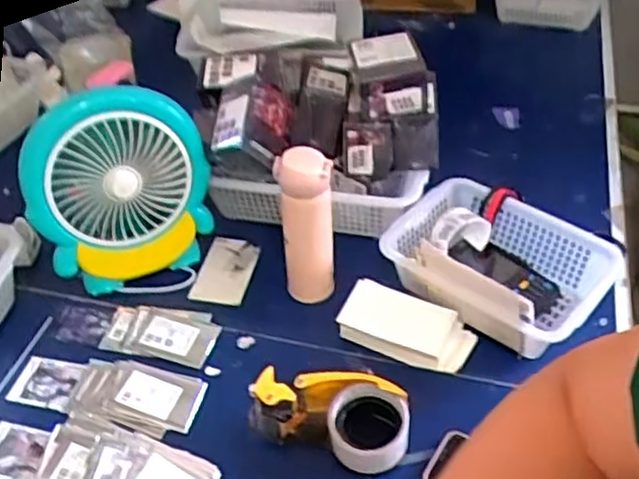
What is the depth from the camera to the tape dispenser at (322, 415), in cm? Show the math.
Edge pixels: (249, 414), (410, 425)
True size across the view: about 17.7 cm
Size in pixels = sqrt((410 - 249)^2 + (425 - 414)^2) = 161 px
Focal length: about 680 px
Distance from the camera = focal length * true size / size in pixels = 680 * 17.7 / 161 = 74.8 cm
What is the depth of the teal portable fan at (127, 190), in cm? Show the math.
Edge pixels: (112, 85), (112, 292)
True size across the view: about 27.4 cm
Size in pixels = 292 - 85 = 207 px
Distance from the camera = focal length * true size / size in pixels = 680 * 27.4 / 207 = 90.0 cm
